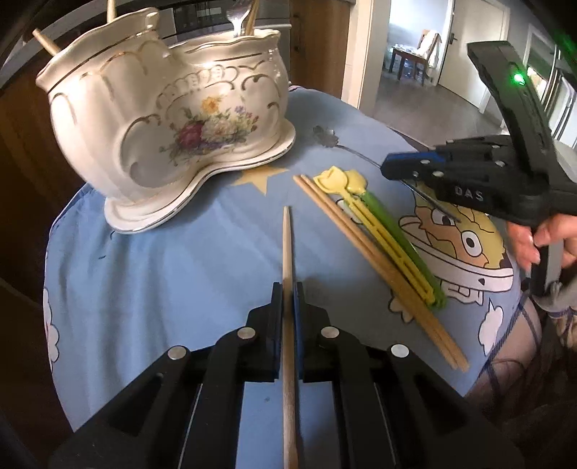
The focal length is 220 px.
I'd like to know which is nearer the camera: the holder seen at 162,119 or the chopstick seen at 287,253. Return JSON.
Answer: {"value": "holder"}
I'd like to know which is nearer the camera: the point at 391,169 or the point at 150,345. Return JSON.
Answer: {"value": "point at 150,345"}
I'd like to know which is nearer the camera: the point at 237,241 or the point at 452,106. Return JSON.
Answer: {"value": "point at 237,241"}
